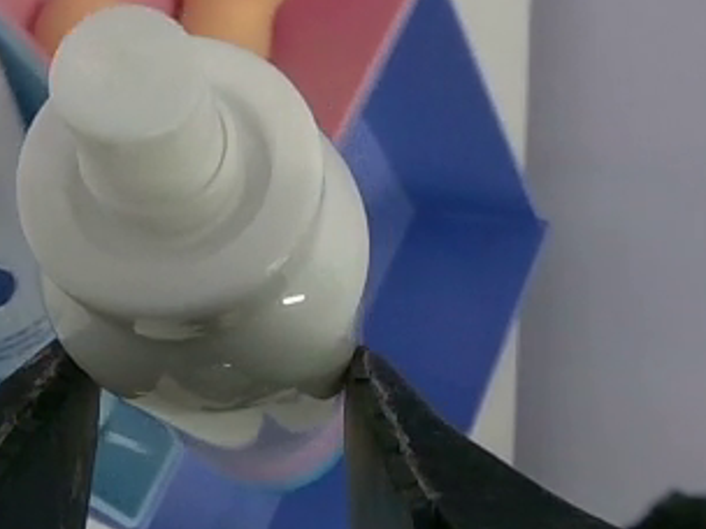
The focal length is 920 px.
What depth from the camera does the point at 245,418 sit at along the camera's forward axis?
125mm

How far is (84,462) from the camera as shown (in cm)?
13.1

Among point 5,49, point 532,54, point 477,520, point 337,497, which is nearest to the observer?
point 477,520

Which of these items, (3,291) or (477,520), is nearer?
(477,520)

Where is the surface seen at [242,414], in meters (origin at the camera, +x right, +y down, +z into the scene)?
(-0.015, 0.020, 0.123)

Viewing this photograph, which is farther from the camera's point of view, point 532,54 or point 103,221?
point 532,54

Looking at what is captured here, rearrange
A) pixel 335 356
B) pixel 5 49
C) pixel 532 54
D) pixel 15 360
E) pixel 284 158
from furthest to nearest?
pixel 532 54 > pixel 15 360 > pixel 5 49 > pixel 335 356 > pixel 284 158

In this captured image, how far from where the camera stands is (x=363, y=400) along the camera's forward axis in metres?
0.119

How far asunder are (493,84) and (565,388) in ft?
0.792

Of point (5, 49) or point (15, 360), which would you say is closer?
point (5, 49)

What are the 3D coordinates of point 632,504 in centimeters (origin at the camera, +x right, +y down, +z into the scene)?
(19.7, 17.0, 66.7)

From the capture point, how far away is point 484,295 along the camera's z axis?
44.5 cm

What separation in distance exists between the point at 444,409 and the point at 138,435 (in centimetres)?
20.1

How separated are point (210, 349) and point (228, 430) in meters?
0.029

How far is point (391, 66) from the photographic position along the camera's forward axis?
389 millimetres

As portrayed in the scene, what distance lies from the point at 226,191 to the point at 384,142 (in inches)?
13.73

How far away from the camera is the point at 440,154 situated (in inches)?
16.97

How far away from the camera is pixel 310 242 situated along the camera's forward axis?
105 mm

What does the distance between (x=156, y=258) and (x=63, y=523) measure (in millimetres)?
44

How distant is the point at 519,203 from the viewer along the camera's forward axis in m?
0.442

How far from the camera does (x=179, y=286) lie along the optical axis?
0.096 m

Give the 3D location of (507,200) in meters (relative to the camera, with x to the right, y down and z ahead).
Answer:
(0.072, -0.030, 0.443)

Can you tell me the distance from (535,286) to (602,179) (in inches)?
3.57
